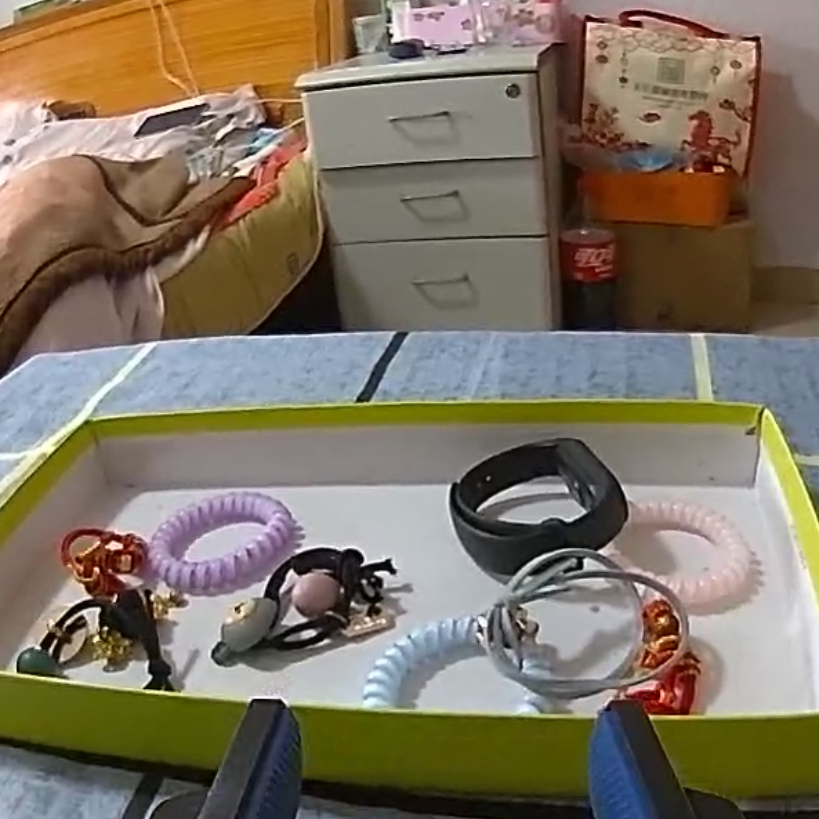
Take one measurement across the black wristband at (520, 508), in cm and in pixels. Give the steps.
True size ≈ 5.4 cm
Edges: (455, 530), (617, 478)
Apparent size = sqrt((617 - 455)^2 + (530 - 478)^2) = 170 px
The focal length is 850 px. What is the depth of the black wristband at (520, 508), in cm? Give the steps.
Depth = focal length * true size / apparent size = 850 * 5.4 / 170 = 27.0 cm
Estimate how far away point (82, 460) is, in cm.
33.3
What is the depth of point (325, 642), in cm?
25.6
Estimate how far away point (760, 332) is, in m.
1.585
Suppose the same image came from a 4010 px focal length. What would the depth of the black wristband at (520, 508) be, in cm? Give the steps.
Depth = focal length * true size / apparent size = 4010 * 5.4 / 170 = 127.4 cm
